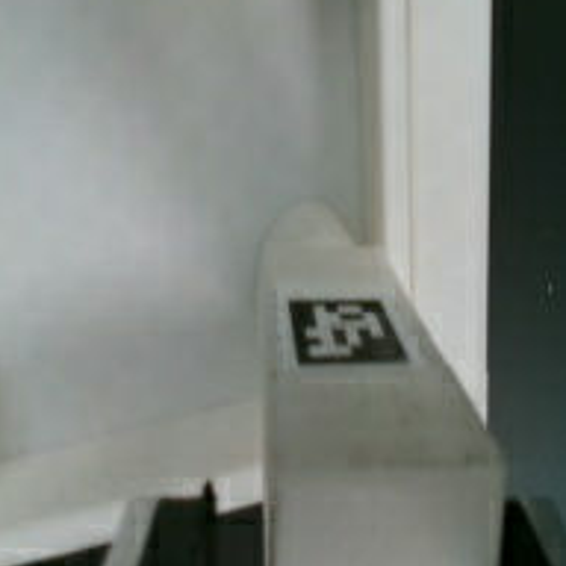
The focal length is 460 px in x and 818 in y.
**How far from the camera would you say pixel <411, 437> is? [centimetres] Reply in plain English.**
The distance from the camera to pixel <411, 437> is 6.5 centimetres.

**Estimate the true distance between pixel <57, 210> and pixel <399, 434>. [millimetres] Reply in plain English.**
The direct distance between pixel <57, 210> and pixel <399, 434> works out to 115 millimetres.

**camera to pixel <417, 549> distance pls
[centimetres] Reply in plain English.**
From the viewpoint of this photo, pixel <417, 549> is 6.3 centimetres away.

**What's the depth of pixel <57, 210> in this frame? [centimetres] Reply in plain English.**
The distance between the lens and pixel <57, 210> is 14.2 centimetres.

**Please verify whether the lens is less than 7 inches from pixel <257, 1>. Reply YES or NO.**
YES.

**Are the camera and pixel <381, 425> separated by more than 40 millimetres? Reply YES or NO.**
YES.

